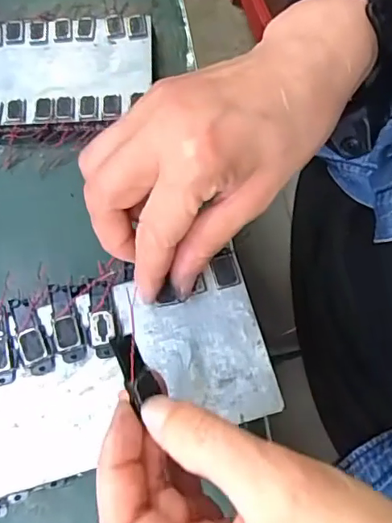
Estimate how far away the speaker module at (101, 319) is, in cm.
26.6
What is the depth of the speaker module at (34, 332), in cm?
26.6
